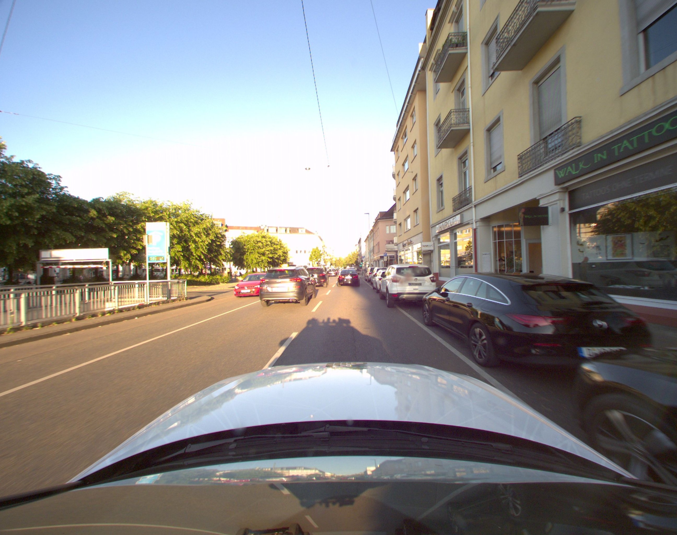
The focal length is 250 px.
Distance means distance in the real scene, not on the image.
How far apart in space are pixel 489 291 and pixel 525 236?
32.0ft

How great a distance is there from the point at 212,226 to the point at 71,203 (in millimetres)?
11257

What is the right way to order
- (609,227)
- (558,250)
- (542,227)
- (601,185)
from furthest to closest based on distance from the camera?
(609,227) → (542,227) → (558,250) → (601,185)

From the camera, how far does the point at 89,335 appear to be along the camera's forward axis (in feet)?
21.9

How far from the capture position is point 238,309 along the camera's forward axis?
1013 cm

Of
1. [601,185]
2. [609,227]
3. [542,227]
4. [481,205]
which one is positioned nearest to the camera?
[601,185]

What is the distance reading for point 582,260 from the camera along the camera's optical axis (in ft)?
24.7

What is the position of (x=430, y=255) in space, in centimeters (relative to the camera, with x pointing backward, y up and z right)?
(-2196, 90, 753)

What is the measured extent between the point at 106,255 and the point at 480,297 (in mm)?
17924

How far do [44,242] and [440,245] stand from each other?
24.8 metres

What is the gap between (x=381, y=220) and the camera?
169ft

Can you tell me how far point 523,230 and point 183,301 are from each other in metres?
16.9

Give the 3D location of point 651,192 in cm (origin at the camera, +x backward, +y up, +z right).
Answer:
(-561, 160, 684)

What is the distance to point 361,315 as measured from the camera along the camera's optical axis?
8.05 metres

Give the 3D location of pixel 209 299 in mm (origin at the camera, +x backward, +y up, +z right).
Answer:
(-14372, -1871, -7613)

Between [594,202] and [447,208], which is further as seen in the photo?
[447,208]

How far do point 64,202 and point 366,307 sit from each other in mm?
20252

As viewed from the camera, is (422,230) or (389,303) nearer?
(389,303)

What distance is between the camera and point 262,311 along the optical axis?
9233mm

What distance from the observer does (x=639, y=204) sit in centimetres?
897

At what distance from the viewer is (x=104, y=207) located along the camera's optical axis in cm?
1774

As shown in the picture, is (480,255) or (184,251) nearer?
(480,255)

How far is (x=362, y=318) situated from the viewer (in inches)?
296
